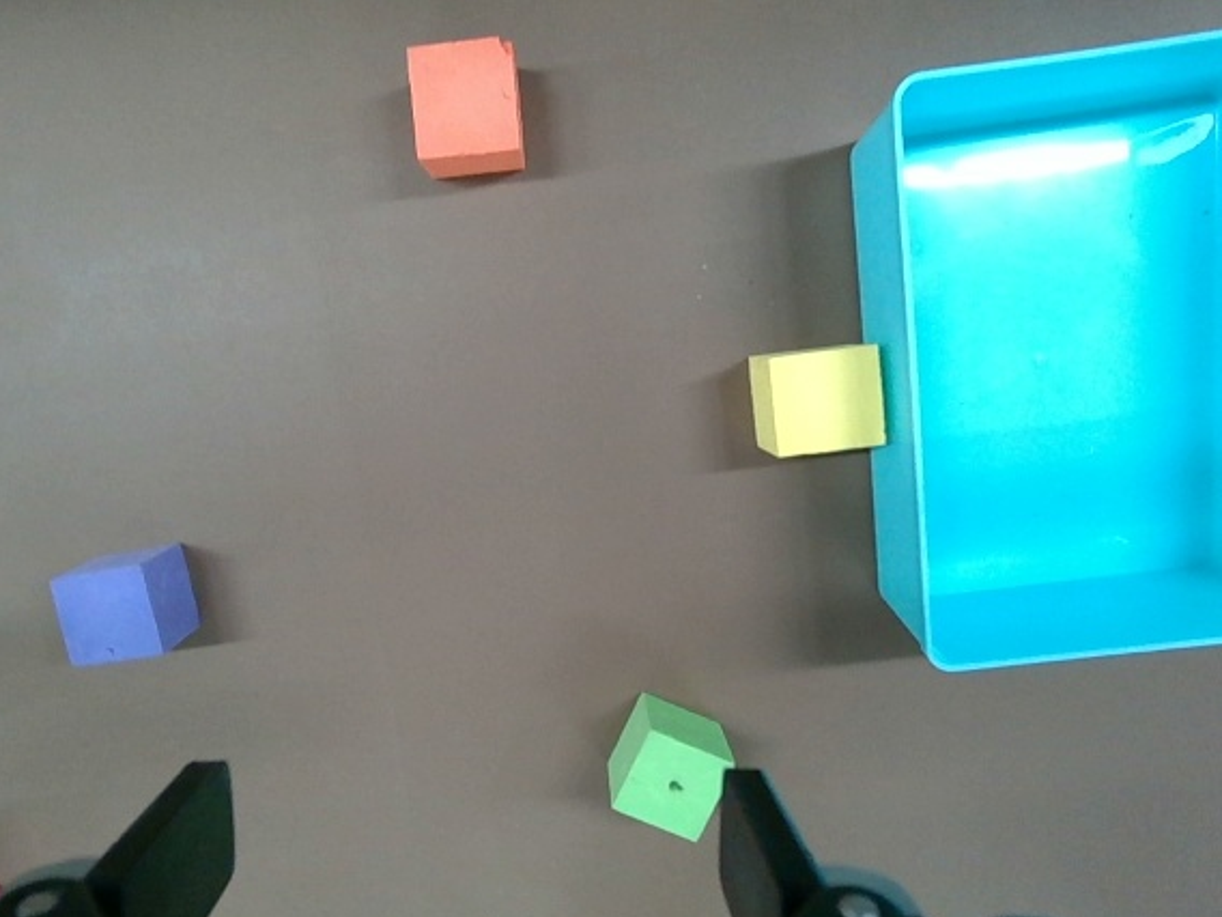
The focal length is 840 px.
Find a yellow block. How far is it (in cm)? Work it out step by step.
Position in the image: (818, 399)
Endpoints: (812, 351), (823, 452)
Span in pixels = √((823 - 812)² + (452 - 351)²) = 102 px
Actual span ≈ 5.9 cm
Depth = focal length × actual span / span in pixels = 840 × 5.9 / 102 = 48.6 cm
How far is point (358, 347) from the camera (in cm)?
54.9
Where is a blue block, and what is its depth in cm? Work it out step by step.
Position in the image: (125, 608)
Endpoints: (114, 556), (137, 657)
Span in pixels = √((137 - 114)² + (657 - 556)²) = 104 px
Actual span ≈ 6.7 cm
Depth = focal length × actual span / span in pixels = 840 × 6.7 / 104 = 54.1 cm
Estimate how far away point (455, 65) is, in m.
0.460
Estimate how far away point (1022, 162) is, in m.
0.513
